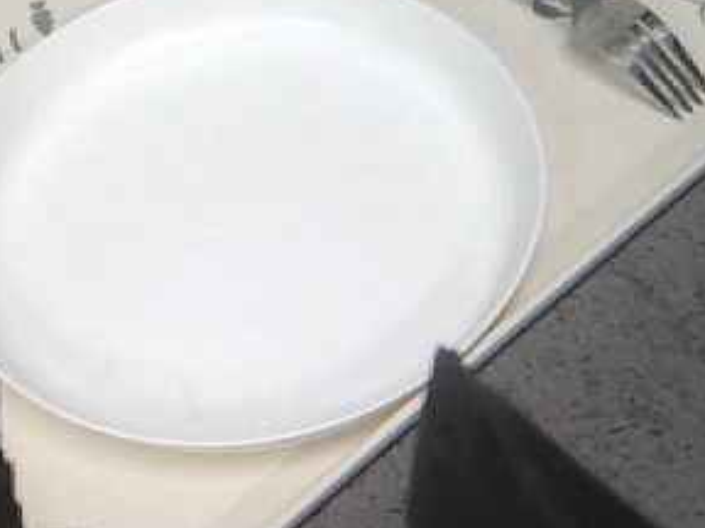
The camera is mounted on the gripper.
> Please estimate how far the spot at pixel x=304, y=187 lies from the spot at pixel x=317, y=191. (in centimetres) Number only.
0.5
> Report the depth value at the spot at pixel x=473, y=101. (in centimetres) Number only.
38.0
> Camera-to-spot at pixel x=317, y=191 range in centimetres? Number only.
37.3
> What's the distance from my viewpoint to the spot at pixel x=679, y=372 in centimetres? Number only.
33.7
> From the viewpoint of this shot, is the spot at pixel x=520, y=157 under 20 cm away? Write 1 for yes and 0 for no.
0
